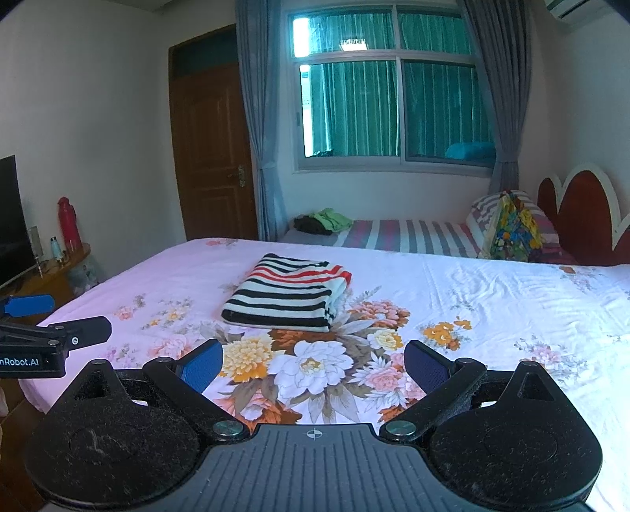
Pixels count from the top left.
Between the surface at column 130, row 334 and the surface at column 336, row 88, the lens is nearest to the surface at column 130, row 334.
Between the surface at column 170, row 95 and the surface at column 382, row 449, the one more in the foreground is the surface at column 382, row 449.
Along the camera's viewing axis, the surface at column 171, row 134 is 2.36 metres out.
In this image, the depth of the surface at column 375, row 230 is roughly 2.01 metres.
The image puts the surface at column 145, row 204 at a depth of 2.23 metres.
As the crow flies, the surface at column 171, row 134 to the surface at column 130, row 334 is 2.55 metres.
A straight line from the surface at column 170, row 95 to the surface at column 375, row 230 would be 2.35 metres long.
